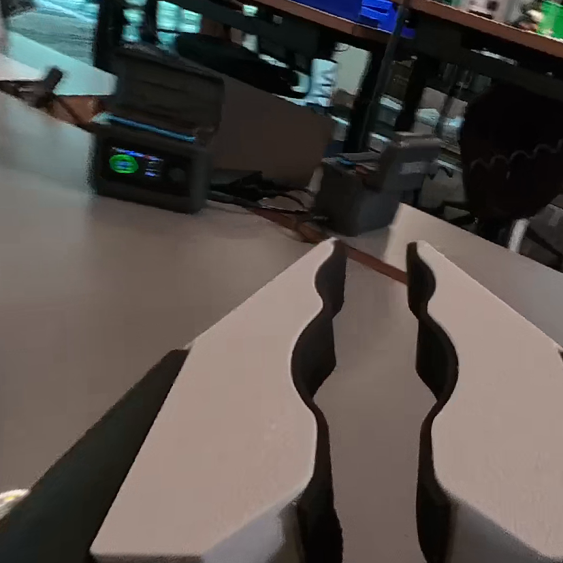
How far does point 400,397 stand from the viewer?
0.27 metres

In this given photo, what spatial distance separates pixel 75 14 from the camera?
193.63 inches

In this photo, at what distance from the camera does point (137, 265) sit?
0.34 metres

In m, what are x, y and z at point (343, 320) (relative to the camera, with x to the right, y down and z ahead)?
(0.042, 0.024, 0.327)

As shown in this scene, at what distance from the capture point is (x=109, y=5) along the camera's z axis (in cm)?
210.7

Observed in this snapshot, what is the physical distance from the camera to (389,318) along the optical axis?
1.116ft

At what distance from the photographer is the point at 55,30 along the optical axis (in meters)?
4.25

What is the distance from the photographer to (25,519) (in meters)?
0.07

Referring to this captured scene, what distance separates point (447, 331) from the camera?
96 millimetres

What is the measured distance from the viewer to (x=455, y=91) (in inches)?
98.76
